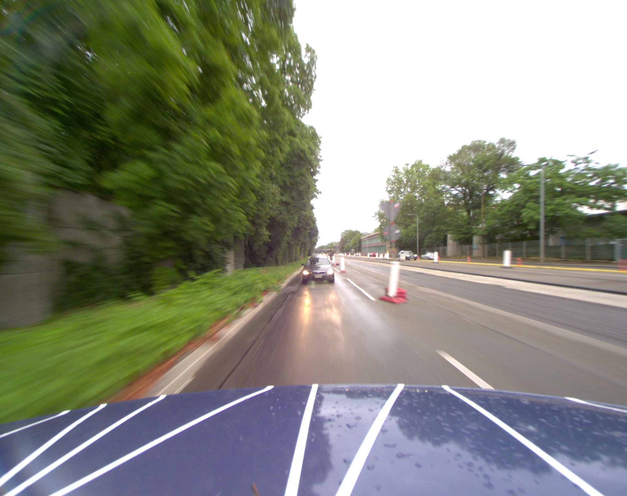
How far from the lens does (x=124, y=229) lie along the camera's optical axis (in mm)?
11104

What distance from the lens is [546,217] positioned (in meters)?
32.2

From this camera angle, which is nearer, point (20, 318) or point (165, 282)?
point (20, 318)

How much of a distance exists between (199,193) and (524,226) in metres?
40.2

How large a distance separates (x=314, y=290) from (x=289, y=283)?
3573mm

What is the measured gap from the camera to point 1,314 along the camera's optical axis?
640 cm

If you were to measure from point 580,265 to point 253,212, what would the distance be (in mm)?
28863

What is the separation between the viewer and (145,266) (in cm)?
1122

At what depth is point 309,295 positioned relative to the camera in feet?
34.1

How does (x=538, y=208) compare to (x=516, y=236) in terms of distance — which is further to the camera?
(x=516, y=236)

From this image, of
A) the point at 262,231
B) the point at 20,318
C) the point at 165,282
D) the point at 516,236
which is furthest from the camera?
the point at 516,236

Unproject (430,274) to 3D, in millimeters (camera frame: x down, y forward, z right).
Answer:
(1927, 17772, 8247)

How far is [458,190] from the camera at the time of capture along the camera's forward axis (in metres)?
49.1

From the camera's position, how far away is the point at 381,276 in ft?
58.5

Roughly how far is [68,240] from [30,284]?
3347 mm

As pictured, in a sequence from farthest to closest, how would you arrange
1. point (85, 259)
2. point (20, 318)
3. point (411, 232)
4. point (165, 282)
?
point (411, 232), point (85, 259), point (165, 282), point (20, 318)

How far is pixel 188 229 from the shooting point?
812cm

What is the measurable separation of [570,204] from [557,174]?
3.88 meters

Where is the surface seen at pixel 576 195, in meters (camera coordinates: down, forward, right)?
(-6.14, 30.12, 31.23)

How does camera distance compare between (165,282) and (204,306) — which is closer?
(204,306)

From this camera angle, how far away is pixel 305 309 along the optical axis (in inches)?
306

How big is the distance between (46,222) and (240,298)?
24.8ft

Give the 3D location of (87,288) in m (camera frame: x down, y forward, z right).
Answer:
(1.50, 9.38, -8.35)
